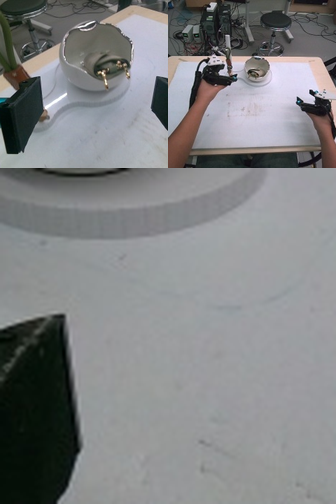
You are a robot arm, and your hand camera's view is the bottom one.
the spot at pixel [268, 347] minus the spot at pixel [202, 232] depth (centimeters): -6.3
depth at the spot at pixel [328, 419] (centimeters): 20.5
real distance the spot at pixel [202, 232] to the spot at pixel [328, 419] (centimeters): 12.5
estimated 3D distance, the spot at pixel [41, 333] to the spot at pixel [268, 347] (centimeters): 14.4
